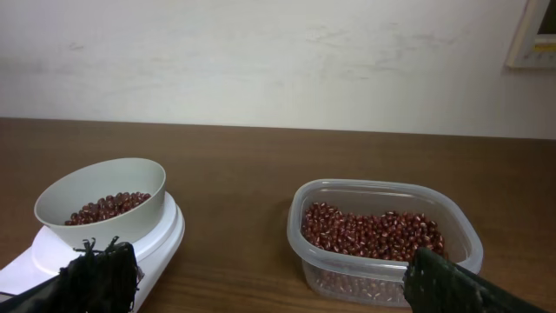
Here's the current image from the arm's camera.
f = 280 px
> How far do I shift left or right to line up with the bowl at pixel x=120, y=175? Give it in inches.
7.5 inches left
> How far does the hand have to reach forward to get level with the scale at pixel x=49, y=255? Give it in inches.
5.3 inches
> How far in front of the end effector tip, along its axis, is the bowl at pixel x=120, y=175? Give it in inches.
8.9 inches
